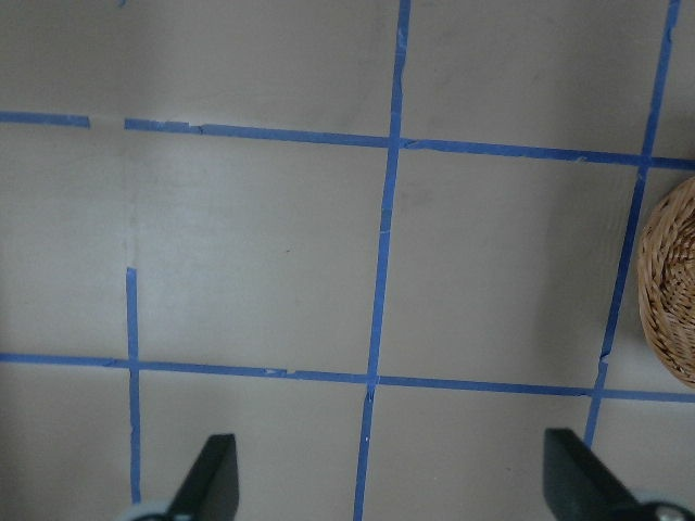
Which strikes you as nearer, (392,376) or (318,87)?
(318,87)

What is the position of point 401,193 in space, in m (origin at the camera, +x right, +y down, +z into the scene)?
(0.049, -0.064, 0.483)

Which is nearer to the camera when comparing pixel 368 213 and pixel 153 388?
pixel 368 213

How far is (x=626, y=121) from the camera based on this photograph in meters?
0.469

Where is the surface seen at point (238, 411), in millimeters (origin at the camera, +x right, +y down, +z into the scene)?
(-118, 160, 534)

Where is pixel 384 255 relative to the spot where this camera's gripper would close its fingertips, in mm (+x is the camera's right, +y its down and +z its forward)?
(23, -62, 337)

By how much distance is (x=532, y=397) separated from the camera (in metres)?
0.533

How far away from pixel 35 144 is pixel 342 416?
402mm

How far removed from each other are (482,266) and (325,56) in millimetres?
248

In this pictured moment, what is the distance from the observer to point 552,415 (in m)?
0.537

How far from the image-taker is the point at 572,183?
0.482 metres

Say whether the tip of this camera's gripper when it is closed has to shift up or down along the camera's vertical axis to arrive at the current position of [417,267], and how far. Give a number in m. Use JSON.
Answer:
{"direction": "up", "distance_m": 0.051}

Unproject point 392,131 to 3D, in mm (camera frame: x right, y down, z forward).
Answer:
(40, -120, 470)

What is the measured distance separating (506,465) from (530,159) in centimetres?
32.8

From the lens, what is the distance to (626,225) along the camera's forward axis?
19.33 inches

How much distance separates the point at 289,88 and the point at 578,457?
409 millimetres

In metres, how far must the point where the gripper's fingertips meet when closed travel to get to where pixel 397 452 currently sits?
0.416

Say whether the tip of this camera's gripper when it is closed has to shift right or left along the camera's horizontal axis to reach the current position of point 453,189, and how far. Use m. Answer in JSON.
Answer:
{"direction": "right", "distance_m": 0.087}

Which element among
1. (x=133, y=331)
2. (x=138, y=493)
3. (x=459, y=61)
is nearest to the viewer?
(x=459, y=61)

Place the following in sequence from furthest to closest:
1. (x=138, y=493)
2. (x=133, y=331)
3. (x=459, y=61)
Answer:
(x=138, y=493) > (x=133, y=331) > (x=459, y=61)

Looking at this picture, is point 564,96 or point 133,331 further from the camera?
point 133,331

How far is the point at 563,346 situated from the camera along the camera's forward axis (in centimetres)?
52.0

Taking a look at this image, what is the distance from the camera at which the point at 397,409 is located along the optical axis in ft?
1.755

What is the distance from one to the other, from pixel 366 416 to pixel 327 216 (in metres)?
0.217

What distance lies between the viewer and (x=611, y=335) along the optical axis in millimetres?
517

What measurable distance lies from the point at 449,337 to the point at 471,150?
18.7cm

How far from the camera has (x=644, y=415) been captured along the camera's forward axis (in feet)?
1.766
